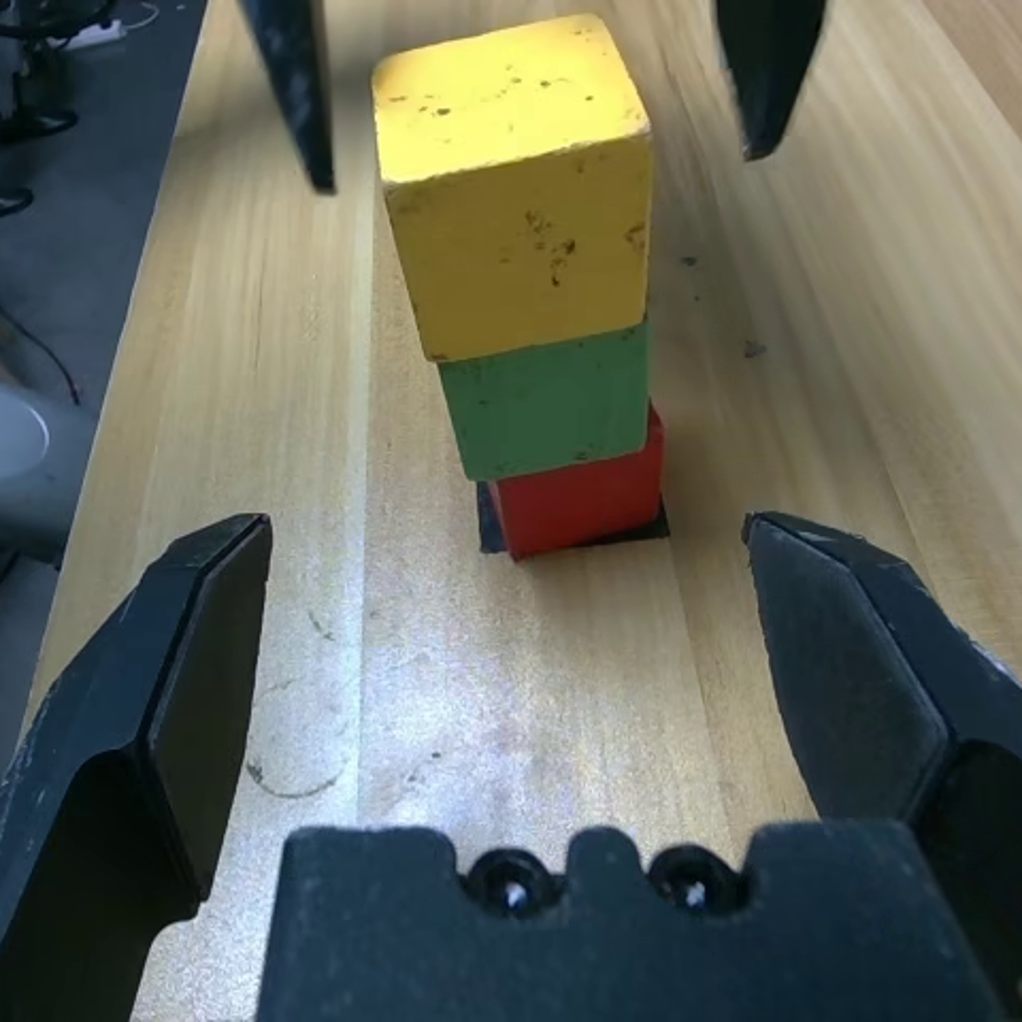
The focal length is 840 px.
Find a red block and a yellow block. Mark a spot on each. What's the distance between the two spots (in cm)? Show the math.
Red block: at (584, 492), depth ≈ 20.3 cm
Yellow block: at (514, 179), depth ≈ 12.8 cm
Difference across the image ≈ 5.3 cm
Depth difference = 20.3 - 12.8 = 7.5 cm
Straight-line distance = √(difference across the image² + depth difference²) = √(5.3² + 7.5²) = 9.2 cm
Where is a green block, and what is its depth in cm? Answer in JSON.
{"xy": [550, 401], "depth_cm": 17.0}
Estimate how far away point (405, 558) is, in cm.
22.6
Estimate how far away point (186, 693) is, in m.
0.090
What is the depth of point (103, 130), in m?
2.067
